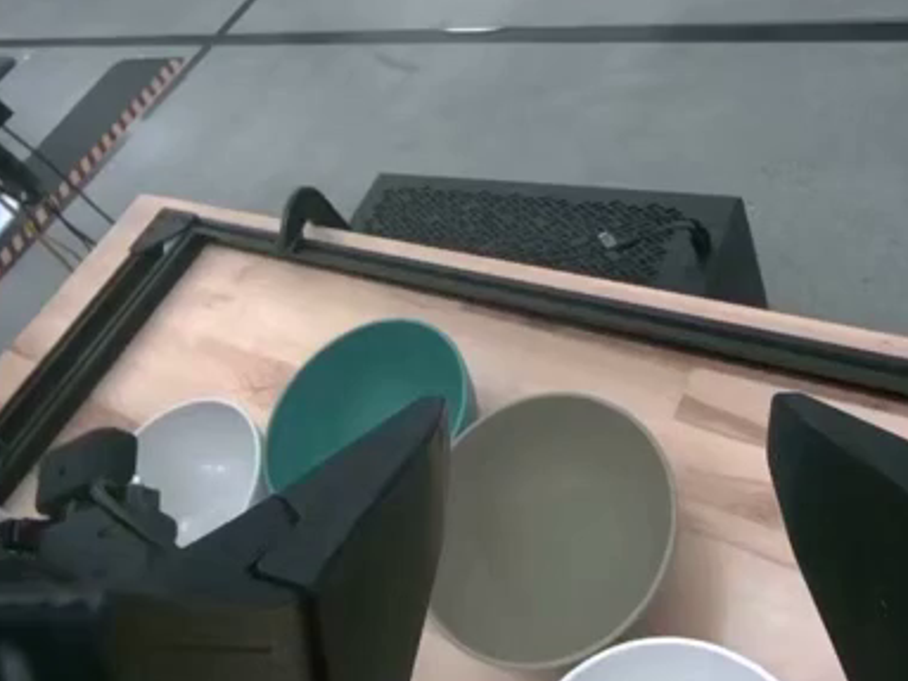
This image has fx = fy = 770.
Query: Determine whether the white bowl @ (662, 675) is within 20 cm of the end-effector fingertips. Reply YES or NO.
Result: NO.
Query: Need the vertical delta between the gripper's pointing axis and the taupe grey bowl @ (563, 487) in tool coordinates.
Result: Down 21.6 cm.
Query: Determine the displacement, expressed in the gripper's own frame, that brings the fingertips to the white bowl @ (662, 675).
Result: Right 4.9 cm; down 23.9 cm; forward 17.6 cm.
